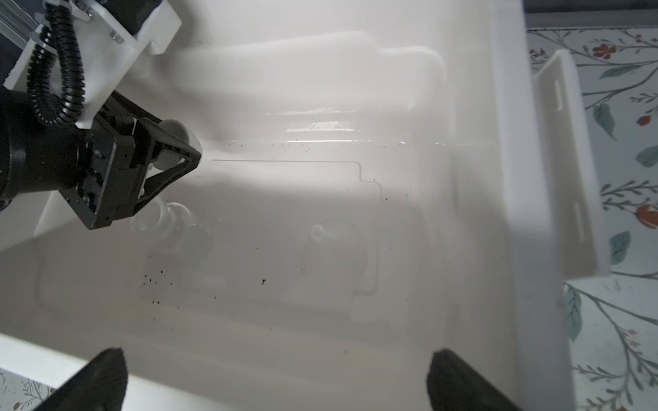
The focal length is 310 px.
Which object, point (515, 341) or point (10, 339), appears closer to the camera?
point (515, 341)

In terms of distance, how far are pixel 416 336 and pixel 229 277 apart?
17.1 centimetres

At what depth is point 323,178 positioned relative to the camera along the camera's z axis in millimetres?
318

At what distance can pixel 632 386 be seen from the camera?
24.1 cm

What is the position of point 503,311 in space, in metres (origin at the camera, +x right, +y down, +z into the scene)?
(0.054, 0.031, 0.113)

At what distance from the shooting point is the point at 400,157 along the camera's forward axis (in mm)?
311

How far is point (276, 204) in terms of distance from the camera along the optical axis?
1.043 ft

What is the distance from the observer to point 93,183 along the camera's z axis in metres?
0.171

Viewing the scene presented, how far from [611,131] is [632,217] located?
0.070m

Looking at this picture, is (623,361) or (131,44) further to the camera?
(623,361)

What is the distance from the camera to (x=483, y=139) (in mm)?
139

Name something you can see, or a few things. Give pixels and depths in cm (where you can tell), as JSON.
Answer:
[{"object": "small clear glass dish", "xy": [166, 222]}, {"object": "box floor", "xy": [157, 279], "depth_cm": 31.2}]

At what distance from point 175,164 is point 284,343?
171 millimetres

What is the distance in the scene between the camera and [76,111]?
0.145 metres

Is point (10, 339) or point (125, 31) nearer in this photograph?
point (10, 339)

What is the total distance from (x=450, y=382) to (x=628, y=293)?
0.778 feet

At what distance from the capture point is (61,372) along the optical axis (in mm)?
120

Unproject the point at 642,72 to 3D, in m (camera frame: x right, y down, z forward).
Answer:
(0.260, -0.106, 0.309)
